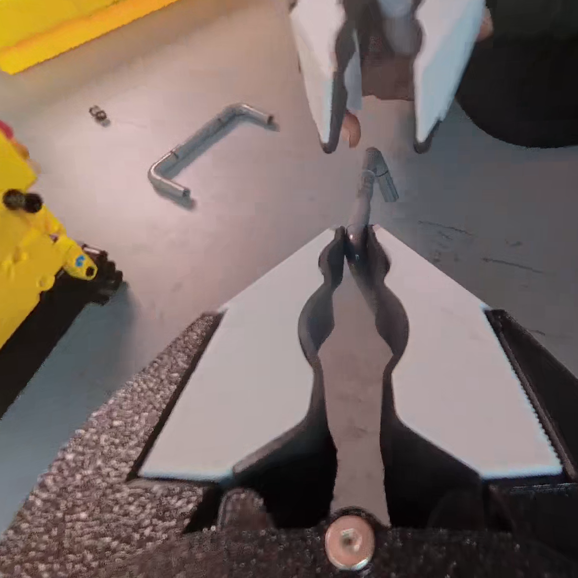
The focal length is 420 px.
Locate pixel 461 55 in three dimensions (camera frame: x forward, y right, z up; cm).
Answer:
(14.4, 6.5, 8.7)

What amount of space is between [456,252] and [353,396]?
97mm

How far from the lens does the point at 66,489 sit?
0.226ft

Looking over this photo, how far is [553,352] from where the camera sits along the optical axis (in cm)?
18.1

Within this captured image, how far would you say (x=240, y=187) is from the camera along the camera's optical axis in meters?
0.257

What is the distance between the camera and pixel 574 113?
0.790 feet

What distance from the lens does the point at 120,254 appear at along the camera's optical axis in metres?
0.239

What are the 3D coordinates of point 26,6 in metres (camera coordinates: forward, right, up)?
(0.299, -0.162, 0.183)

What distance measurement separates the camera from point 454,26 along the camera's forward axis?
142 mm

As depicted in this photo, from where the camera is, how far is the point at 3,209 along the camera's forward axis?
0.154 meters

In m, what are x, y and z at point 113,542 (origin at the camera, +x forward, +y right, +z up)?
(0.062, -0.022, -0.033)

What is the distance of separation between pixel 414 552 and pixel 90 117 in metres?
0.325

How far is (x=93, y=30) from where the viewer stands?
34.6 cm

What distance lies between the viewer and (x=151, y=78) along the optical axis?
1.060ft
